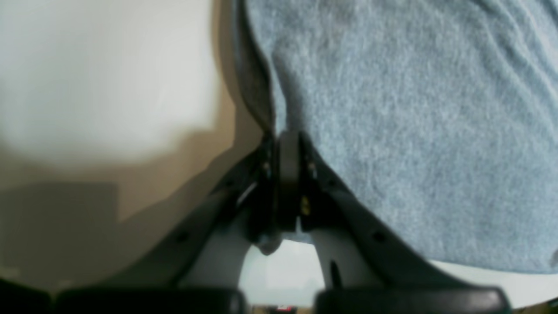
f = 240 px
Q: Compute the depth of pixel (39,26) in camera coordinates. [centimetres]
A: Around 9.0 cm.
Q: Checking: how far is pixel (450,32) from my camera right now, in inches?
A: 5.8 in or so.
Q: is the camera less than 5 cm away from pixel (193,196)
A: No.
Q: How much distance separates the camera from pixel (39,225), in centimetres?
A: The depth is 9.6 cm.
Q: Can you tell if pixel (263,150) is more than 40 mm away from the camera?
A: Yes.
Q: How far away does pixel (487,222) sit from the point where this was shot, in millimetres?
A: 166 mm, roughly.
